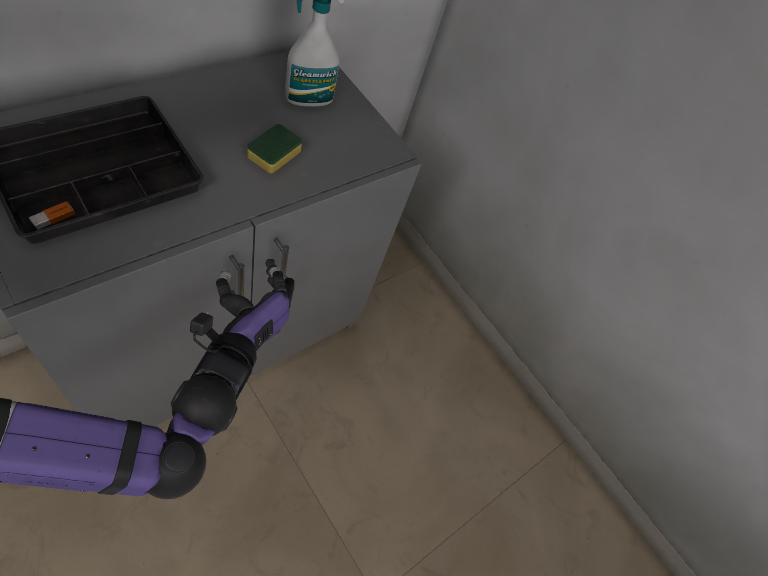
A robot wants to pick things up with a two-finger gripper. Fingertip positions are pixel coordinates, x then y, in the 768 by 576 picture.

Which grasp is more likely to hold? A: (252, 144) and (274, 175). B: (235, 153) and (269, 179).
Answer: A

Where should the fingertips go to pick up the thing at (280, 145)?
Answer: [[243, 151], [279, 174]]

